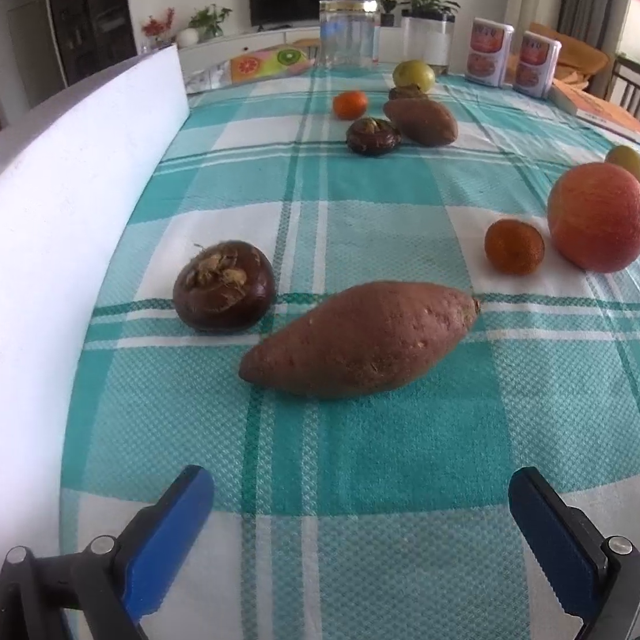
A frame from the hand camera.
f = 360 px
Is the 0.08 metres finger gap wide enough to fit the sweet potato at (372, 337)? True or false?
True.
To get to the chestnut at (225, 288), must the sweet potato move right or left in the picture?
Left.
